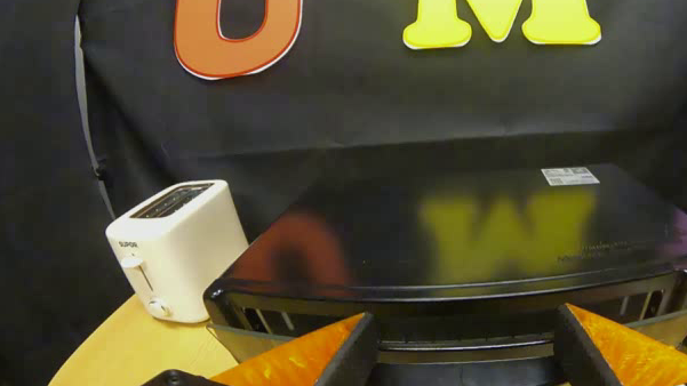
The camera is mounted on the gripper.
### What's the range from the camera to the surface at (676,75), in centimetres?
It's 38.7 cm away.

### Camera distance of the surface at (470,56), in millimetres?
Roughly 479 mm.

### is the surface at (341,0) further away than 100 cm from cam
no

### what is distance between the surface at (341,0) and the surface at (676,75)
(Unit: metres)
Close to 0.585 m.

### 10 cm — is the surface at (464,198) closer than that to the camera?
no

